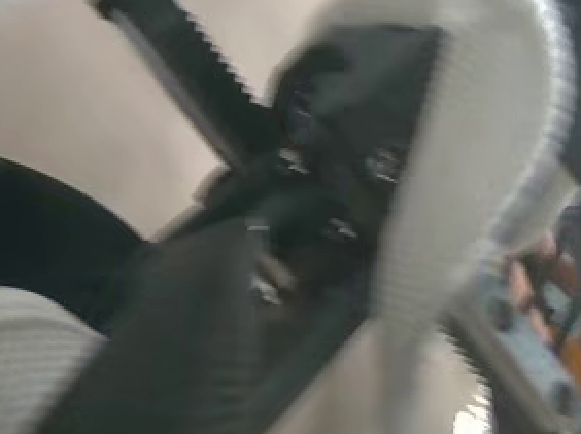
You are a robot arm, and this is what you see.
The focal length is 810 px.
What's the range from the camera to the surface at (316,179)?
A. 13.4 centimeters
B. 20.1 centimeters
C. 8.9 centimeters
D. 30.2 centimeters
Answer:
A
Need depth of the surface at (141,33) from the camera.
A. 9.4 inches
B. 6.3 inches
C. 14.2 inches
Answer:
B
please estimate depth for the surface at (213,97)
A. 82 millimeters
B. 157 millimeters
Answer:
B
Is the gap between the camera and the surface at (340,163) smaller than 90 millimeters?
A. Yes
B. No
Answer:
B
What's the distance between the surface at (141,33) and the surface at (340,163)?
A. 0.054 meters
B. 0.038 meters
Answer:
A
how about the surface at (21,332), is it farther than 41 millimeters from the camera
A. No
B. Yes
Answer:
B
